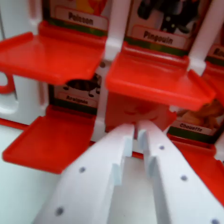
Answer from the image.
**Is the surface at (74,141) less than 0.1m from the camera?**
yes

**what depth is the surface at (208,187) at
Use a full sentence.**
Relative to the camera, the surface at (208,187) sits at a depth of 0.063m.

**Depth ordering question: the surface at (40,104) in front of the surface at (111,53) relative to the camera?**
no

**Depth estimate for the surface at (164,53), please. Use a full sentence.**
The scene depth at the surface at (164,53) is 0.063m.

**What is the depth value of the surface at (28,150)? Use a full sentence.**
The z-distance from the camera to the surface at (28,150) is 0.063m.

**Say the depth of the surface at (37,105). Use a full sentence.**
In camera coordinates, the surface at (37,105) has a depth of 0.083m.

